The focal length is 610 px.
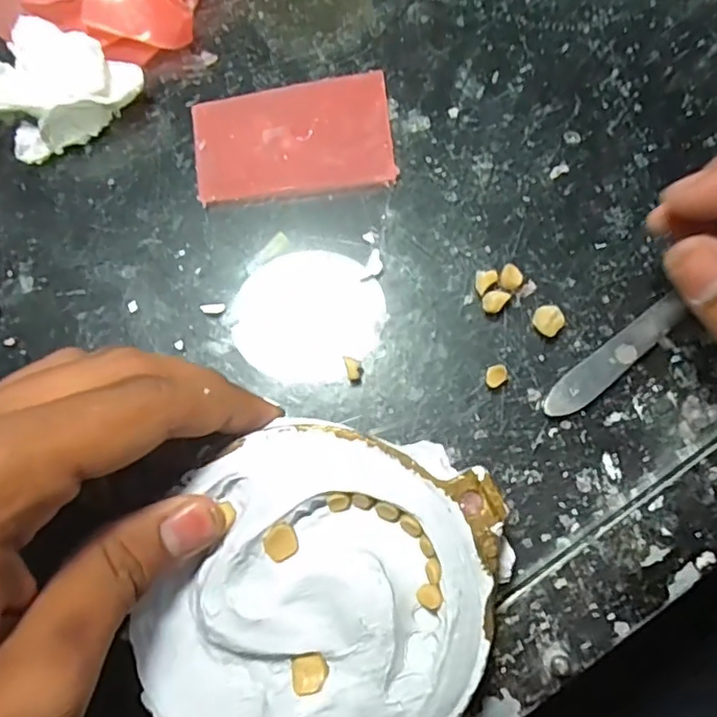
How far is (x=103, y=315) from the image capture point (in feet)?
0.744

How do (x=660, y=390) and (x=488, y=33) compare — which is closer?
(x=660, y=390)

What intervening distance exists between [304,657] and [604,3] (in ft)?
0.879

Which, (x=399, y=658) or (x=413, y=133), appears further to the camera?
(x=413, y=133)

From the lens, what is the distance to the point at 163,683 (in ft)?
0.583

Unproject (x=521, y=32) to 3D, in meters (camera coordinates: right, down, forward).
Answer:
(0.066, -0.132, 0.246)

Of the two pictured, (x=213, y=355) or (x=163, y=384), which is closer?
(x=163, y=384)

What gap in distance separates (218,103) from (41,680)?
0.201m

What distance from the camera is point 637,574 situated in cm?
20.8

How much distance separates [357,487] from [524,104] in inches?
6.45

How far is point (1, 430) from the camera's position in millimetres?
130

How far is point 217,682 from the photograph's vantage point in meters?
0.181

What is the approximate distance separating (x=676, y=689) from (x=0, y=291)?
19.70 inches

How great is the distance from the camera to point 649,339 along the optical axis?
218mm

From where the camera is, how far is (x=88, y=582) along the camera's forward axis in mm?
151

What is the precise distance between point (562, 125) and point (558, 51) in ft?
0.110

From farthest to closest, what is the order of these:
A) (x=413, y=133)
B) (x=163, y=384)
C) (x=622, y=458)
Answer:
(x=413, y=133)
(x=622, y=458)
(x=163, y=384)

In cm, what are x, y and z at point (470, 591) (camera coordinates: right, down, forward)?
(3.2, 6.7, 17.4)

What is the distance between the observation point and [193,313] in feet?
0.743

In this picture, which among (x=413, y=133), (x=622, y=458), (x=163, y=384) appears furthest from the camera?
(x=413, y=133)

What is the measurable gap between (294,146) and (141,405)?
0.129 metres

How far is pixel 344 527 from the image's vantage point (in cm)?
18.6

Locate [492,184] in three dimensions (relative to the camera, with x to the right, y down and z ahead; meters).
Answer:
(0.052, -0.067, 0.234)
